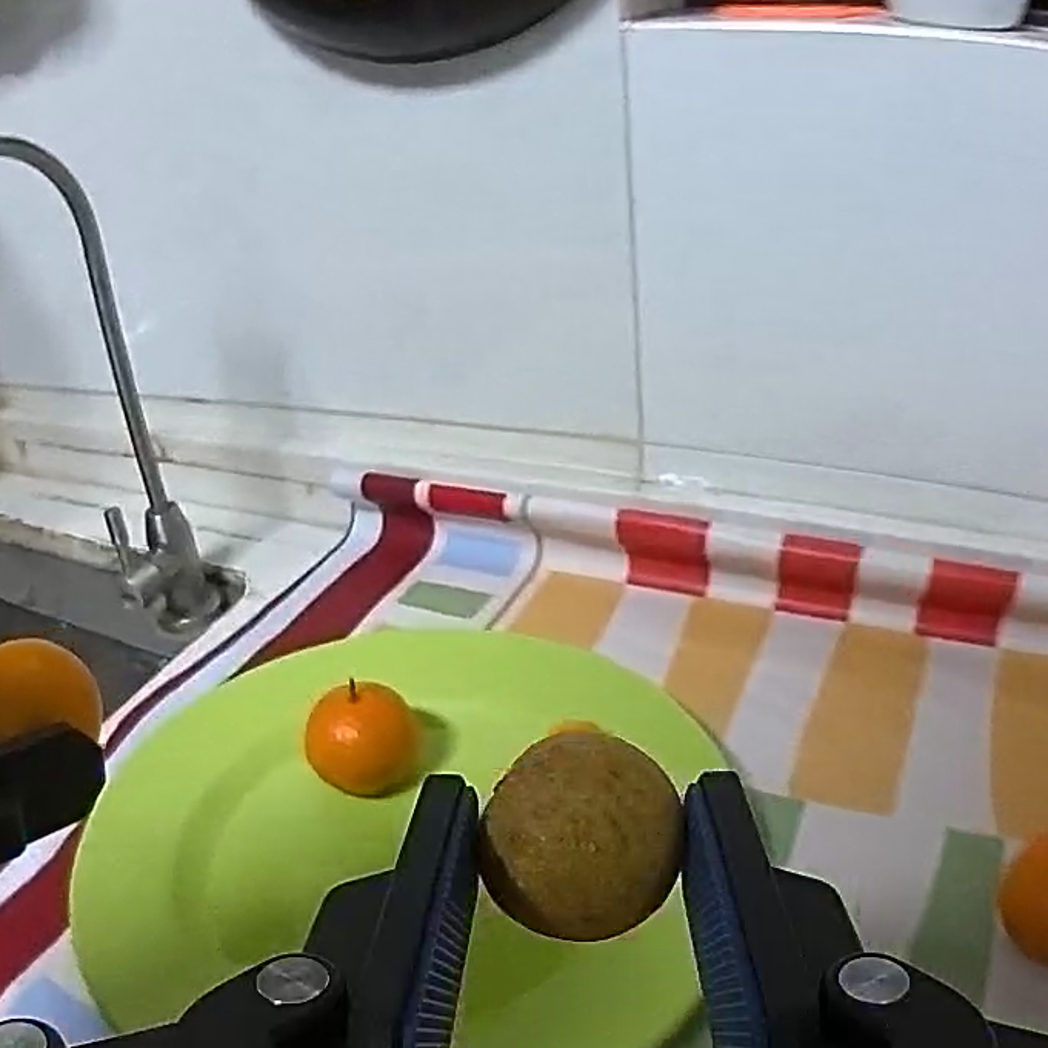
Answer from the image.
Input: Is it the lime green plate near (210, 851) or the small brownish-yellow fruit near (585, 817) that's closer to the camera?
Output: The small brownish-yellow fruit
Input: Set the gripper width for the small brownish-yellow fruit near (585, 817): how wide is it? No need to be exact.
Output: Approx. 1 inch
